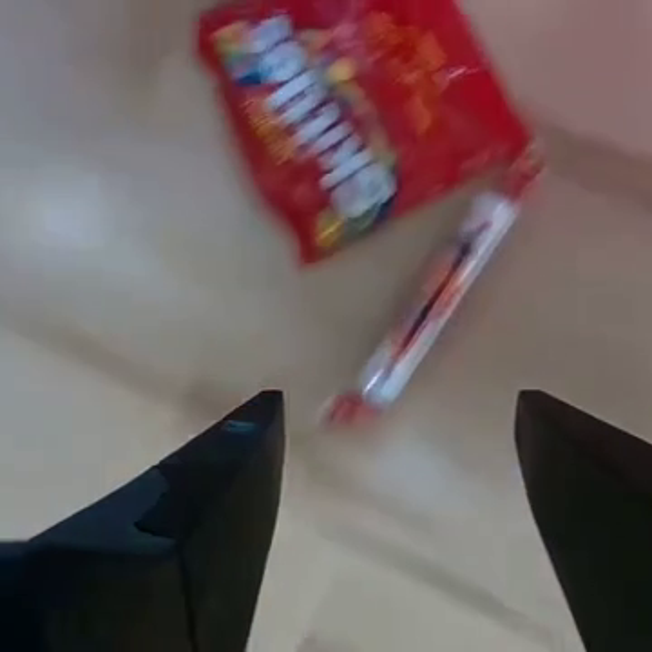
(1) I need to line up with the red packet located at (363, 118). How far sideways? I need it in centimeters.
Solution: Left: 1.0 centimeters.
(2) I need to line up with the thin pink-white stick located at (431, 299). How far sideways? I need it in centimeters.
Solution: Right: 1.0 centimeters.
(3) From where this photo was taken, how far away is the red packet located at (363, 118)? I need it in centimeters.
Solution: 16.3 centimeters.
